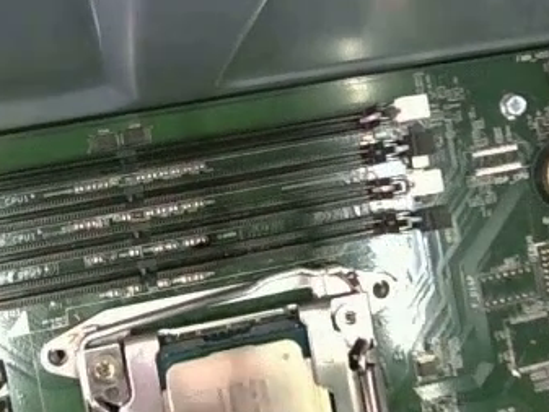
1. In this picture, how far from the camera is the silver cpu cover at (x=111, y=398)? Answer in m. Answer in JSON.
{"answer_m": 0.174}
2. Distance of the point at (x=452, y=223) from the lens? Answer in m. Answer in JSON.
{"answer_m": 0.198}
3. In terms of distance to the camera, which is greater: the point at (x=515, y=321) or the point at (x=486, y=35)? Answer in JSON.
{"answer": "point at (x=515, y=321)"}
4. I need to know which of the point at (x=194, y=39) and the point at (x=469, y=59) is farther from the camera. Answer in JSON.
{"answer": "point at (x=469, y=59)"}
5. Work out how far the point at (x=290, y=315) is from the camera's viewpoint. Answer in m. Answer in JSON.
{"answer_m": 0.182}
6. what is distance between the silver cpu cover at (x=111, y=398) and the point at (x=452, y=223)
Answer in m. Answer in JSON.
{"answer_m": 0.111}
7. From the camera's point of view, is the point at (x=132, y=210) more than 0.34 meters away? Answer in JSON.
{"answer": false}
8. How far is the point at (x=469, y=59) away from the point at (x=290, y=315)? Answer in m. Answer in JSON.
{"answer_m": 0.090}
